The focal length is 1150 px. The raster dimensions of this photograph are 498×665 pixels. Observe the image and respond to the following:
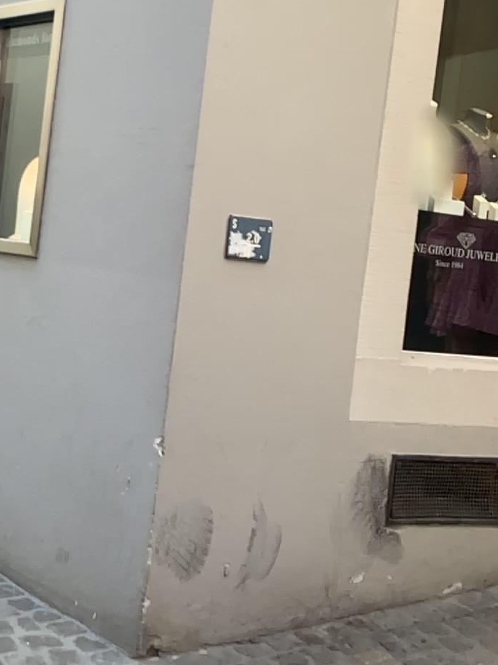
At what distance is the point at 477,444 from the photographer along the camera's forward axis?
3748 millimetres

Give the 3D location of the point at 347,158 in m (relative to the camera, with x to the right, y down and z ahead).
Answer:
(0.29, -0.50, 3.33)

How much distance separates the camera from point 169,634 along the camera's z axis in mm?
3210

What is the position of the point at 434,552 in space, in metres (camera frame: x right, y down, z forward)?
(0.58, 0.69, 3.71)

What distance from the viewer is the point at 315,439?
133 inches

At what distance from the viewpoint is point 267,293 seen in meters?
3.23

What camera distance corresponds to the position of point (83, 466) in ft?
11.0

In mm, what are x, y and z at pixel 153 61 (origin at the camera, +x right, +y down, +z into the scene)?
(-268, -764, 3191)

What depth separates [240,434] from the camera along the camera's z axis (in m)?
3.25

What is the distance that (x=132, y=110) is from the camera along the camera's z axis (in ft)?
10.7

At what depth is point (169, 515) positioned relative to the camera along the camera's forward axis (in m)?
3.17

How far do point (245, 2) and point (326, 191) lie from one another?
23.1 inches

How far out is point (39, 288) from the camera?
3560mm

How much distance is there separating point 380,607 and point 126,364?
110 cm
